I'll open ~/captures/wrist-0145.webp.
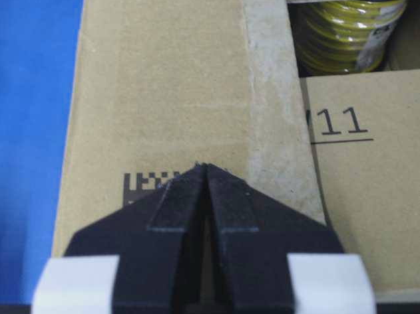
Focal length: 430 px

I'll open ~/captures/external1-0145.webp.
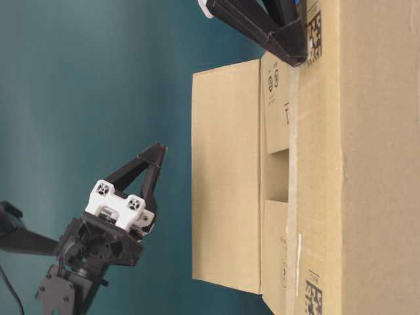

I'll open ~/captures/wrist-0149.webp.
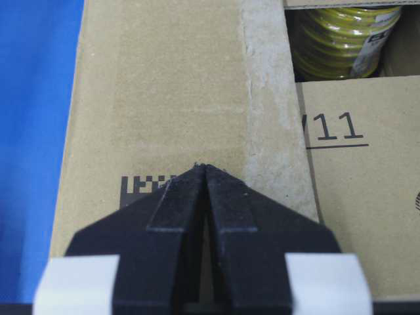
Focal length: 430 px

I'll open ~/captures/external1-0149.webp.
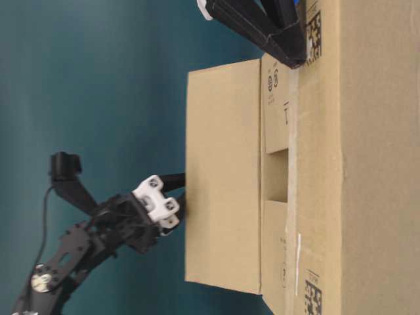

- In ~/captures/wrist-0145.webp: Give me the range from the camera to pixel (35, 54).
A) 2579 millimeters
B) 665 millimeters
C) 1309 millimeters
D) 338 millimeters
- D) 338 millimeters
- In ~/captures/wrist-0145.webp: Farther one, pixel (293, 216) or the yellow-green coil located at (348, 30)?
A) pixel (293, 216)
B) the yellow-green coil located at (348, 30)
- B) the yellow-green coil located at (348, 30)
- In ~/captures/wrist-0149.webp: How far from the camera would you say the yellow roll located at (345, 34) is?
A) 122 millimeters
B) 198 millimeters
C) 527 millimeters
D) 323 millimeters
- D) 323 millimeters
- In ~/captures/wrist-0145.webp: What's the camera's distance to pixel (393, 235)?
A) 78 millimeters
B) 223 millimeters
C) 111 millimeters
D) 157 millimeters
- D) 157 millimeters
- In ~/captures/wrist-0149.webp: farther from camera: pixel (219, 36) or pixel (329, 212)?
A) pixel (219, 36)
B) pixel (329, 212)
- A) pixel (219, 36)
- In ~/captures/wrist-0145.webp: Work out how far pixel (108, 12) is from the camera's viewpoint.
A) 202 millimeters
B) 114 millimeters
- A) 202 millimeters
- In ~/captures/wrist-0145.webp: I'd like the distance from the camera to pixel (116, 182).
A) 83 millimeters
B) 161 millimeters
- B) 161 millimeters
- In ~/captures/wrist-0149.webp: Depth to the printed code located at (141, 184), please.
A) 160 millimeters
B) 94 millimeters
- A) 160 millimeters
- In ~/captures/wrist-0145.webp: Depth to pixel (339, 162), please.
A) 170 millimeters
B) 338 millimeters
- A) 170 millimeters
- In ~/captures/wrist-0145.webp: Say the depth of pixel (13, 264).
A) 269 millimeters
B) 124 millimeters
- A) 269 millimeters
